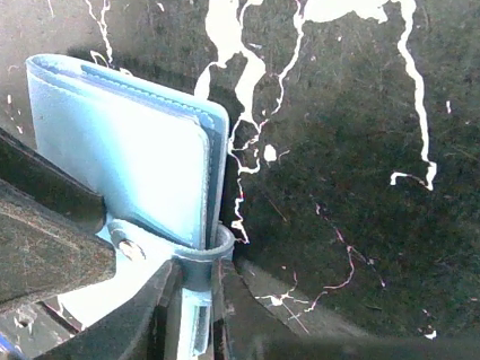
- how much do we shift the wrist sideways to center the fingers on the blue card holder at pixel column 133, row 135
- 0.016 m to the left
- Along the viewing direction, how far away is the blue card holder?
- Around 0.139 m
